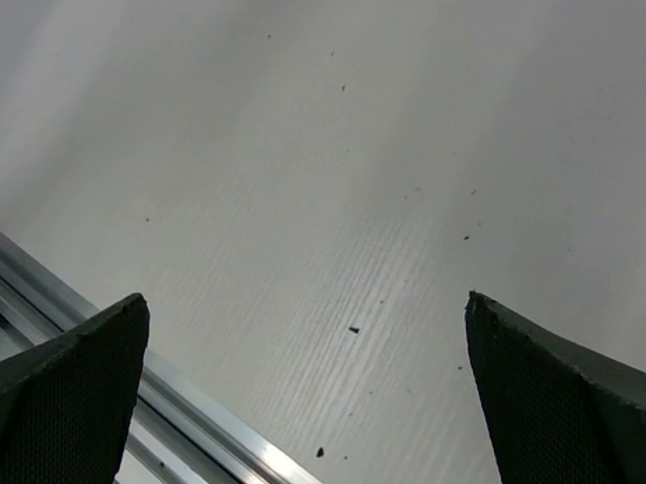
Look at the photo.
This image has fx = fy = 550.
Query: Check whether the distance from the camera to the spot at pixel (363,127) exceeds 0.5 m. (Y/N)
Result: N
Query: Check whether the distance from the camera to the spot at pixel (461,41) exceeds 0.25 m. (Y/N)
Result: Y
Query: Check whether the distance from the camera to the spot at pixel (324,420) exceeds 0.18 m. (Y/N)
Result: Y
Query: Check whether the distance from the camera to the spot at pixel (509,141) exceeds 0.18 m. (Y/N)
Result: Y
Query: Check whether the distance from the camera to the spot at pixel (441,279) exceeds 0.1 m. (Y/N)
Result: Y
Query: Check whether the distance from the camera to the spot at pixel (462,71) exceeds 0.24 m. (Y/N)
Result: Y
